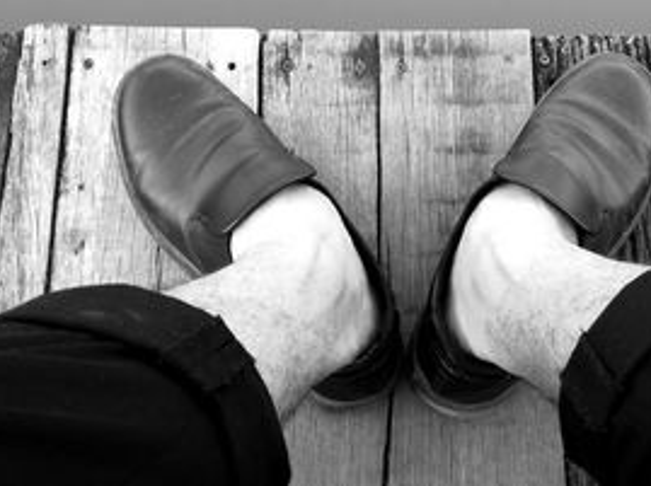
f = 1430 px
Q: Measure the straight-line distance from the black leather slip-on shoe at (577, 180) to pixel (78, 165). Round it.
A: ~15in
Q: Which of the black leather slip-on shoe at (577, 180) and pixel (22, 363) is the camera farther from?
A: Probably the black leather slip-on shoe at (577, 180).
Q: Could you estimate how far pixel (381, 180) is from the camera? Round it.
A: I'd say 42in.
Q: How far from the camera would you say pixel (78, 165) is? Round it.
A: The camera is 42in from pixel (78, 165).
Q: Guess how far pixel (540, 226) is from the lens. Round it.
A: 38in or so.
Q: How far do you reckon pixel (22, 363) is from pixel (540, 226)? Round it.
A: Roughly 15in.
